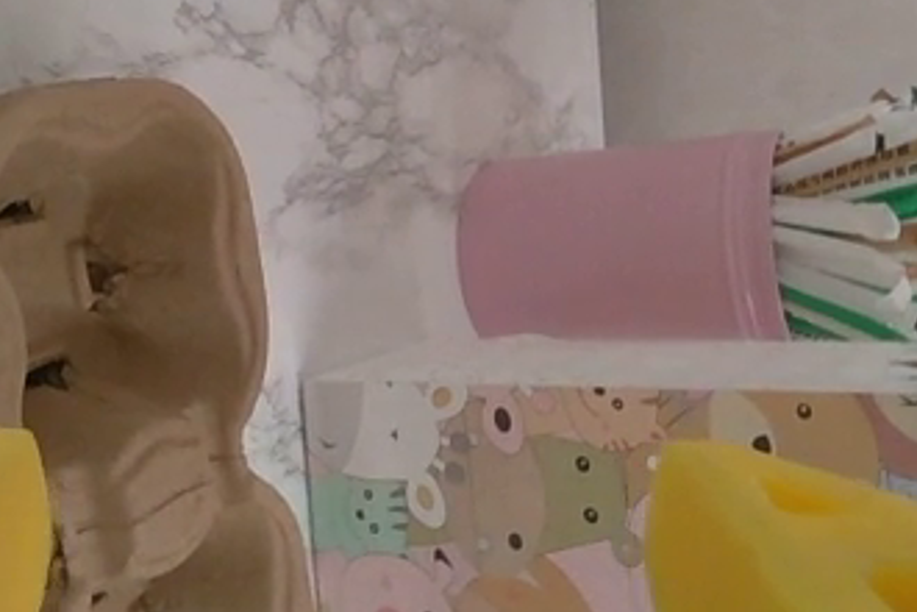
In standard pixel coordinates, does the brown pulp cup carrier @ (62, 240) have a larger x-coordinate than the pink cup @ (626, 240)?
(a) yes
(b) no
b
Drawing a vertical divider line midway between the pink cup @ (626, 240) and the brown pulp cup carrier @ (62, 240), which side of it is the pink cup @ (626, 240) on, left or right?
(a) right
(b) left
a
